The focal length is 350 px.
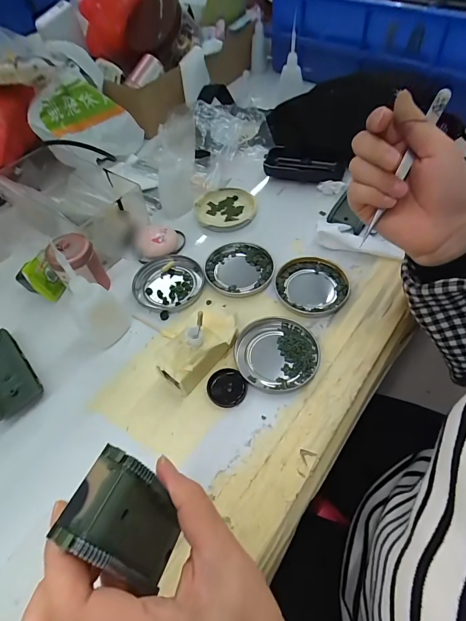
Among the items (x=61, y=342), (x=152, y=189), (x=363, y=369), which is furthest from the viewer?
(x=152, y=189)

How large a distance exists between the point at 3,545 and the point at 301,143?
0.707 m

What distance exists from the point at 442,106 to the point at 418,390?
99.6cm

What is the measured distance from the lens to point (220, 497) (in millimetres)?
273

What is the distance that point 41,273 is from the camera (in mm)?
380

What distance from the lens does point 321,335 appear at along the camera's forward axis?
35.0 centimetres

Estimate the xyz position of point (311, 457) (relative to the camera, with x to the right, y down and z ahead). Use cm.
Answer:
(6.4, 12.0, 28.6)

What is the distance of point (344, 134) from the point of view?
0.659 m

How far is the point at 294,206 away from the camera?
492 mm

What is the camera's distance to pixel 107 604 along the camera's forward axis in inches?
5.70

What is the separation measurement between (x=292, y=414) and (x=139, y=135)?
496 millimetres

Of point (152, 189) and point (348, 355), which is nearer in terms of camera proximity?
point (348, 355)

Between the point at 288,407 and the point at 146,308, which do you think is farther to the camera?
the point at 146,308

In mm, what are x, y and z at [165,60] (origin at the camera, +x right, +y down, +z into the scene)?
(-118, -438, 618)

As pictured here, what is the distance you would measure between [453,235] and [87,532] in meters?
0.309

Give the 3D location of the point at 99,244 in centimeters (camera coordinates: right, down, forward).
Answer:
(-16.0, -7.8, 42.1)

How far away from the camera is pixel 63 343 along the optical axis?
0.365 meters

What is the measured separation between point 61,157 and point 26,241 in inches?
4.90

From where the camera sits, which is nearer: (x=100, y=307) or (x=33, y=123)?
(x=100, y=307)

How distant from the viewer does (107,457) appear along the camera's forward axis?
17.0cm

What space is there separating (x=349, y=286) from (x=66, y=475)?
32.3cm

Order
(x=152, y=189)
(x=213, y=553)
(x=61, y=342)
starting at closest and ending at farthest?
(x=213, y=553) < (x=61, y=342) < (x=152, y=189)

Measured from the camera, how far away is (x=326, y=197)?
1.587 ft
